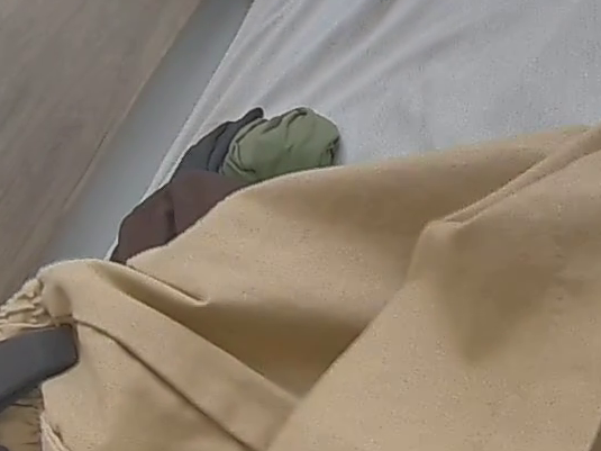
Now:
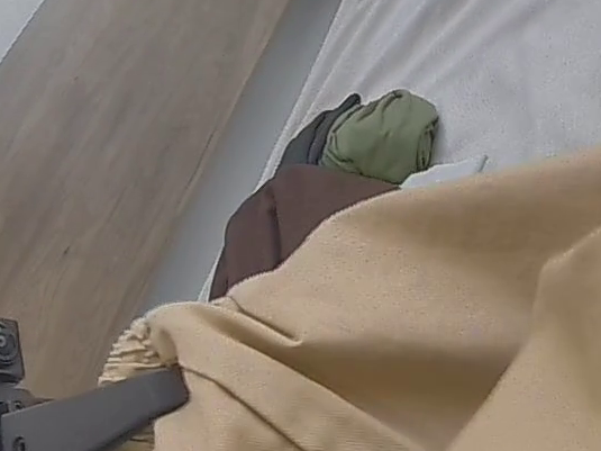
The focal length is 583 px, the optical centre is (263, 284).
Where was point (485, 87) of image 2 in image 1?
[387, 113]
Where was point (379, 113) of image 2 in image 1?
[283, 127]
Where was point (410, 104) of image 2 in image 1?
[314, 122]
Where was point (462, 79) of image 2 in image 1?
[364, 103]
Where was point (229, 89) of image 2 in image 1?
[126, 92]
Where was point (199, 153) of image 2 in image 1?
[90, 153]
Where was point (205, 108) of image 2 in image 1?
[100, 108]
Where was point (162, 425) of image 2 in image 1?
moved
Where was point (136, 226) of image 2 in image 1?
[21, 221]
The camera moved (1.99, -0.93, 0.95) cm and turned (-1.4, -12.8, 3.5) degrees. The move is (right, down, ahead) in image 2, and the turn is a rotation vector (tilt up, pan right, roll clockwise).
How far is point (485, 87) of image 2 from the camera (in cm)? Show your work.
In image 1: (387, 113)
Lens distortion: too large to triangulate
Estimated depth ~ 35.9 cm
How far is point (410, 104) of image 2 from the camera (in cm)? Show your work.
In image 1: (314, 122)
Lens distortion: too large to triangulate
Estimated depth ~ 40.6 cm
